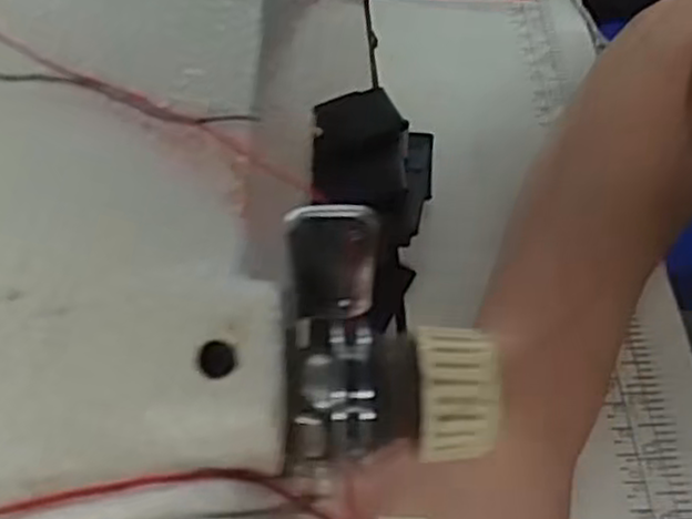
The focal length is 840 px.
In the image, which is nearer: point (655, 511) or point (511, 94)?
point (655, 511)

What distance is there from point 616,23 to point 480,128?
0.494 m

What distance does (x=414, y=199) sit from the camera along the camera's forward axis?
1.049ft

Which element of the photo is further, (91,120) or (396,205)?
(396,205)

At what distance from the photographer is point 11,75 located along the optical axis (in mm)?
94

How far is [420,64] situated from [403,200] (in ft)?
0.376

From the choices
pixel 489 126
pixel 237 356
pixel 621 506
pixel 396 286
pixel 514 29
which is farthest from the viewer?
pixel 514 29

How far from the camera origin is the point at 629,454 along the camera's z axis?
0.310 meters

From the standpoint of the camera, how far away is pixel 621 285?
1.000ft

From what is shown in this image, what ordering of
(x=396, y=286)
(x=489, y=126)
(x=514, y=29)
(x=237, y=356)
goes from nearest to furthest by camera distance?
(x=237, y=356) < (x=396, y=286) < (x=489, y=126) < (x=514, y=29)

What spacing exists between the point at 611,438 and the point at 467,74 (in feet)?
0.614

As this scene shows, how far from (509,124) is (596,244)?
3.87 inches

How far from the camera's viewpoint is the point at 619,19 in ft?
2.637

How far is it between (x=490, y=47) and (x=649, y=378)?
0.183 metres

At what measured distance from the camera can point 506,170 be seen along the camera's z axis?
37.5cm

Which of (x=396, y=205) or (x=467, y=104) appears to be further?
(x=467, y=104)

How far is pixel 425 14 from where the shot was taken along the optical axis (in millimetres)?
425

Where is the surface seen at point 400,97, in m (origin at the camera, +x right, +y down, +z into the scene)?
(0.026, -0.077, 0.392)

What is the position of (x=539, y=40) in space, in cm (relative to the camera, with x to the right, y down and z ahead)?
(9.9, -11.2, 42.3)

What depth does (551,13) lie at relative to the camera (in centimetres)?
43.4

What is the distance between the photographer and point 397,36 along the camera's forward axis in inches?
16.23

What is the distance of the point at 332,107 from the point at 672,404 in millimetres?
189

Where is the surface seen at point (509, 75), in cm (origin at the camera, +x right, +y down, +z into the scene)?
(8.1, -9.1, 40.8)
